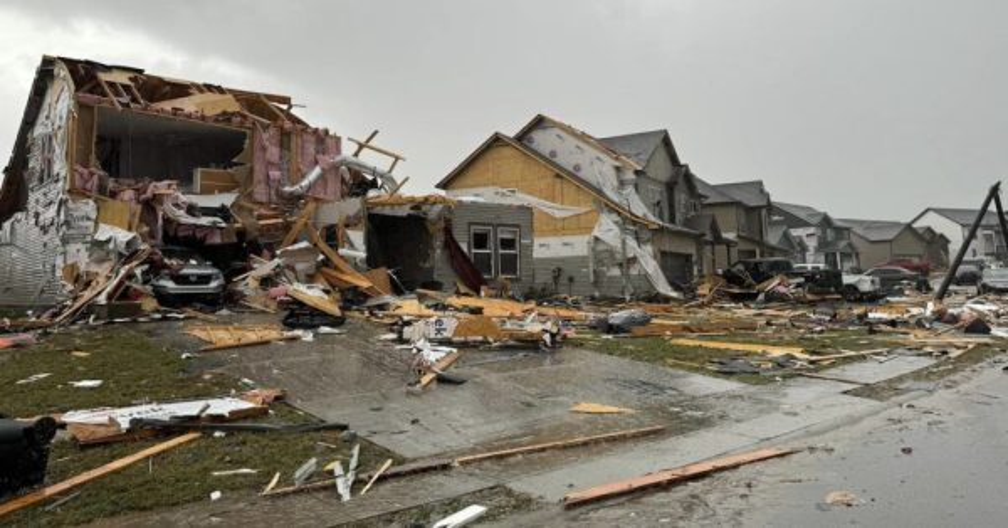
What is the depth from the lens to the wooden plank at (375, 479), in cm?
536.9
